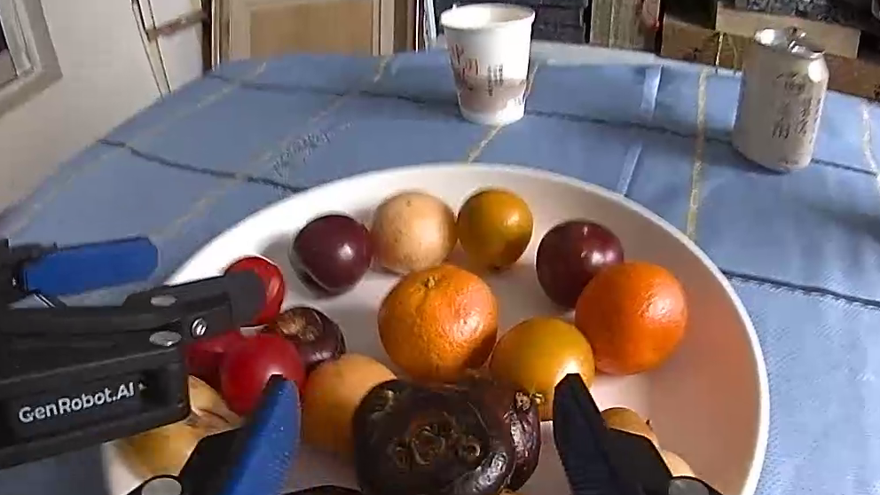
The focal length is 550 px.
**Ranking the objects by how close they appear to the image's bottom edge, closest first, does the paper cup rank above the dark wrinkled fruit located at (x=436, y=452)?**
No.

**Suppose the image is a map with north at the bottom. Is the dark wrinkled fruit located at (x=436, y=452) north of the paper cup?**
Yes.

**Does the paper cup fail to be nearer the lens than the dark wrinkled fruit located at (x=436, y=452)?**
Yes.

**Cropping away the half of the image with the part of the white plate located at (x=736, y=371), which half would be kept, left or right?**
Left.

